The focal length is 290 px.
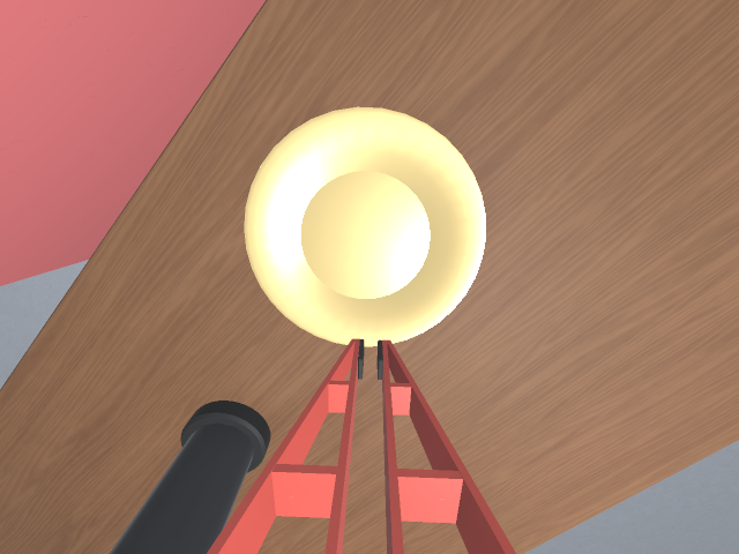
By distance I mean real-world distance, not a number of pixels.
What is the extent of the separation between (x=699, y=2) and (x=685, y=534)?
252.3 cm

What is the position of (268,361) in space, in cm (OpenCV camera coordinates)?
(-10.3, 8.6, 29.6)

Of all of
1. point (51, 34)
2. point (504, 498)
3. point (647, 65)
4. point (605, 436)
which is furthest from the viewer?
point (51, 34)

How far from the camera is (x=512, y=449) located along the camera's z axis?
0.333m

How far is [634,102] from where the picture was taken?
8.53 inches

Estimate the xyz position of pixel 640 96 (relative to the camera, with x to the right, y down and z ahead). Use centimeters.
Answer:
(20.0, -13.4, 21.5)

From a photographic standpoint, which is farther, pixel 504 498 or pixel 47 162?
pixel 47 162

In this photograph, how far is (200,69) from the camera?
0.725m

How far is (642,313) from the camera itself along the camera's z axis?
0.275 meters

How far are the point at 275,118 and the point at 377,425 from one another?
0.313m

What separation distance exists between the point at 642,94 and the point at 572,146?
5.6 cm

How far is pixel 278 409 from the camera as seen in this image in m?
0.316

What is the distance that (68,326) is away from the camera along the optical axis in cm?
28.4

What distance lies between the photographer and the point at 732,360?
0.956 ft

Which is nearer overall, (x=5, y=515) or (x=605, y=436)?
(x=605, y=436)

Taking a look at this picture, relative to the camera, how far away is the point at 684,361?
0.292 m

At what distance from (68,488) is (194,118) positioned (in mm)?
472

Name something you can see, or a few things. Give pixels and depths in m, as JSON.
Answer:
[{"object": "plate", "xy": [365, 226], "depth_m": 0.245}]
